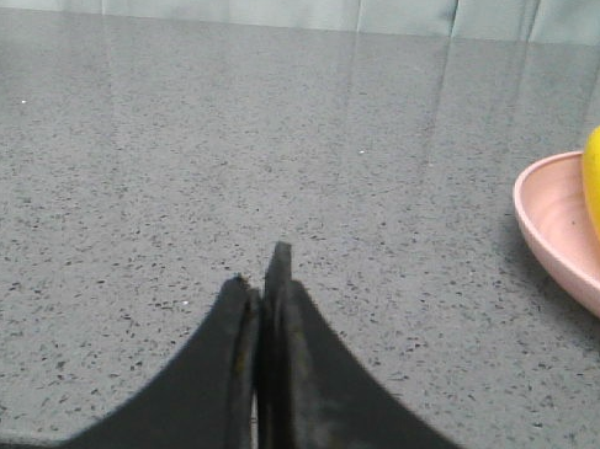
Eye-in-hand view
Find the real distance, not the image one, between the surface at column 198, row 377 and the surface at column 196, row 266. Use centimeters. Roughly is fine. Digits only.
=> 19
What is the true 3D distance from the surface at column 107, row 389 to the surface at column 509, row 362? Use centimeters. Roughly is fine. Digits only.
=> 14
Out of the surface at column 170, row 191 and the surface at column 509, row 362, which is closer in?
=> surface at column 509, row 362
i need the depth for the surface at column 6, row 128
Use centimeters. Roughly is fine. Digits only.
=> 40
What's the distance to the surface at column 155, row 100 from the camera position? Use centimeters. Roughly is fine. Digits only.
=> 47
